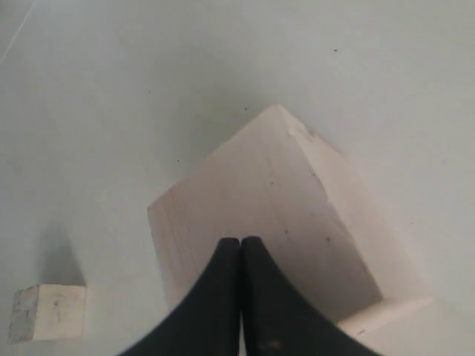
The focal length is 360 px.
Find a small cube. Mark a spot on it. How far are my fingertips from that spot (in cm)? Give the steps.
Where the fingertips would meet: pixel (241, 266), depth ≈ 12.0 cm
Small cube: pixel (48, 312), depth ≈ 28.5 cm
Forward = object depth − fingertip depth = 28.5 − 12.0 = 16.5 cm
Right of the fingertips ≈ -14.7 cm
Down from the fingertips ≈ 8.1 cm
Distance = √(forward² + right² + down²) = √(16.5² + (-14.7)² + 8.1²) = 23.5 cm
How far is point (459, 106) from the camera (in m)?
0.179
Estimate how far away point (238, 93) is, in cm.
27.0
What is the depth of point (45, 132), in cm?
45.3
